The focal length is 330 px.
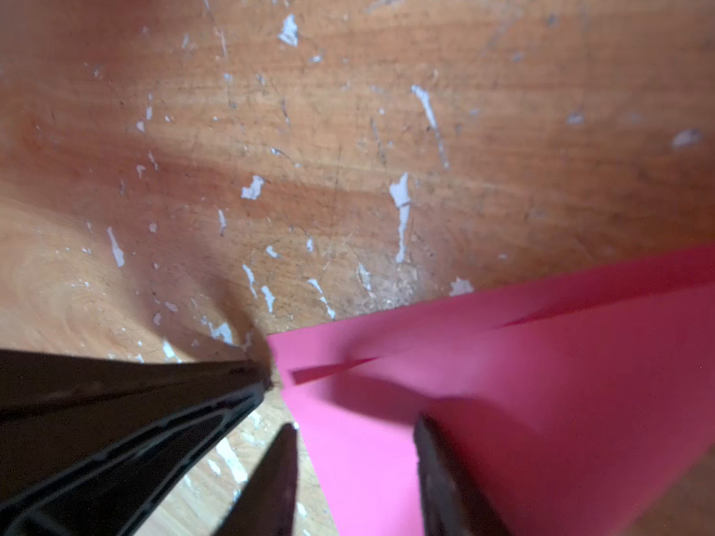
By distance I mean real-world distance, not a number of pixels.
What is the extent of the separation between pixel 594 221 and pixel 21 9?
9.90 inches

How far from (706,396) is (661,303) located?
1.8 cm

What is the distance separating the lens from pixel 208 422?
0.379 ft

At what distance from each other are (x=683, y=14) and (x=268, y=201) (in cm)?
10.1

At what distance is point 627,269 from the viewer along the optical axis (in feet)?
0.212

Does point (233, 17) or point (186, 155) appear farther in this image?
point (186, 155)

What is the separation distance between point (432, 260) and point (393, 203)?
0.017 meters

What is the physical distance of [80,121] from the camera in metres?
0.150

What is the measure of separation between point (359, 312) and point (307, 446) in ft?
0.198

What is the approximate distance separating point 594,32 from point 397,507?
0.424 ft

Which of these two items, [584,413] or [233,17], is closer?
[584,413]

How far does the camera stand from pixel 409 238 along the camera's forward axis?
0.282 ft

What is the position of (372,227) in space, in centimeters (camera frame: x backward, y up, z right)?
(-9.0, 1.1, 0.4)

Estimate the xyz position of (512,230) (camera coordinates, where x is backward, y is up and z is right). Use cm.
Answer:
(-7.3, 0.8, 3.5)

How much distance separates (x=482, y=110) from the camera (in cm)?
7.0

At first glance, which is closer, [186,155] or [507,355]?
[507,355]

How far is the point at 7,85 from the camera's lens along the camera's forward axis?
0.589 ft

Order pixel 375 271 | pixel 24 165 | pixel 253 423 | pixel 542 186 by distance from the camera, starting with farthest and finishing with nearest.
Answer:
pixel 24 165 > pixel 253 423 > pixel 375 271 > pixel 542 186

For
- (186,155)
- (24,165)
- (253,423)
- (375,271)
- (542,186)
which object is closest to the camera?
(542,186)

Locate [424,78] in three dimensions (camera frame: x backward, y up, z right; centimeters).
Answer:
(-7.4, 4.1, 1.5)

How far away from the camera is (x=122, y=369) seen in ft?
0.338

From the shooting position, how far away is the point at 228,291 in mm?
128

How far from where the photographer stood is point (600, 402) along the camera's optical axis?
72mm
